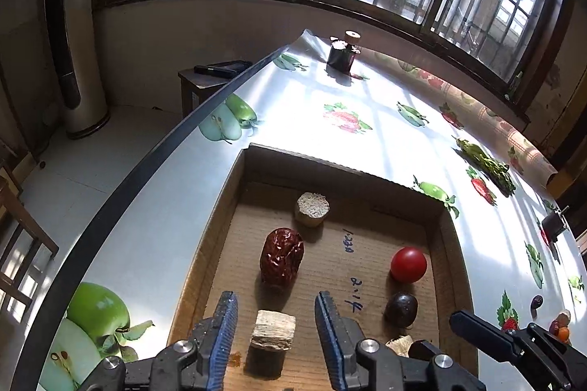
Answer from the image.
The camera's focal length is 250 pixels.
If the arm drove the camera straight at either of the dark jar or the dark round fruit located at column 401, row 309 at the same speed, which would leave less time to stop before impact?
the dark round fruit
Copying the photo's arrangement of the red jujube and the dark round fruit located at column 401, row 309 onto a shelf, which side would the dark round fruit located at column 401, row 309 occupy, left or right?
right
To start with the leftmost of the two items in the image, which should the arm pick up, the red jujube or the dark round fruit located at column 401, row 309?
the red jujube
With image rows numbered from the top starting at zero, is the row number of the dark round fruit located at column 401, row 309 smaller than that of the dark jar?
no
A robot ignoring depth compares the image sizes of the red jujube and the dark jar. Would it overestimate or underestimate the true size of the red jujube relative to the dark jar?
overestimate
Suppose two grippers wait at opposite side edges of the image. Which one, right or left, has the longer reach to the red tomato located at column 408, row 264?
left
